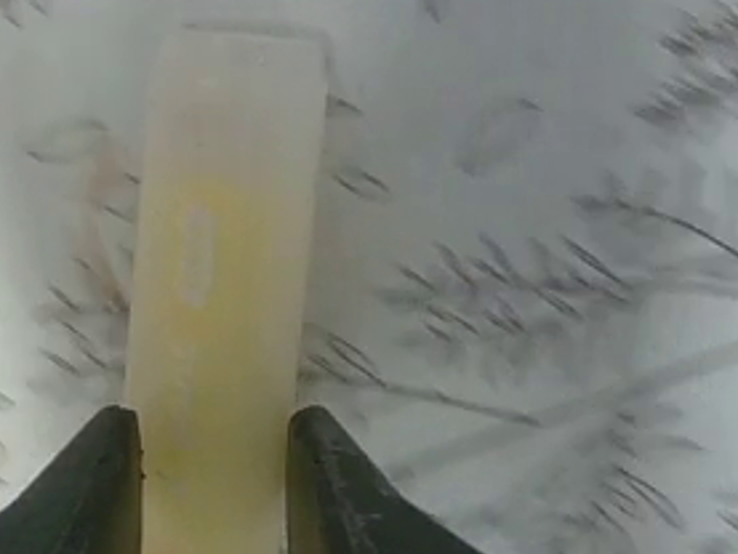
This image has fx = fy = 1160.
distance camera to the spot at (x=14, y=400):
16.4 cm.
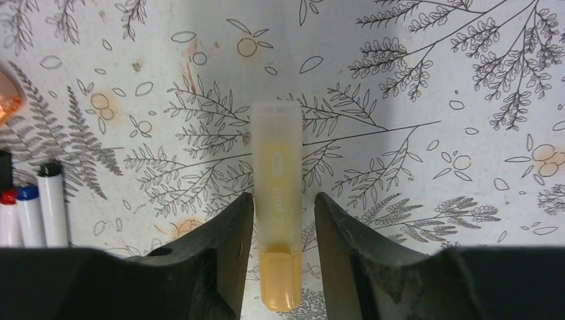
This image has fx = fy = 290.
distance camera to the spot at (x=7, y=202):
15.6 cm.
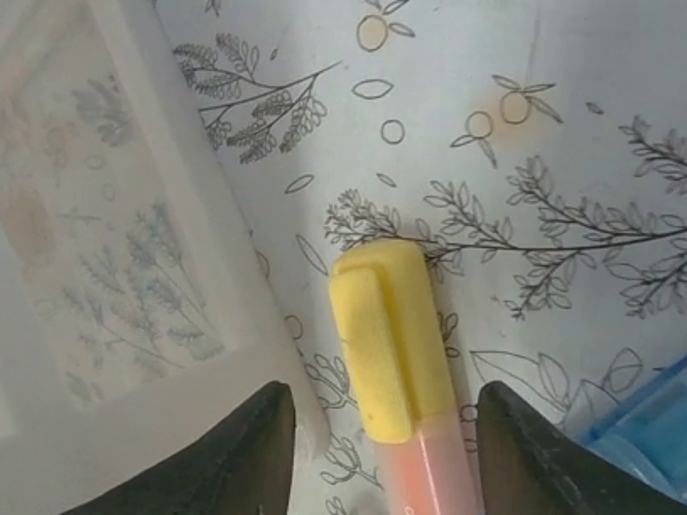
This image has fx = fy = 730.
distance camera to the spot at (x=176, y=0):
21.0 cm.
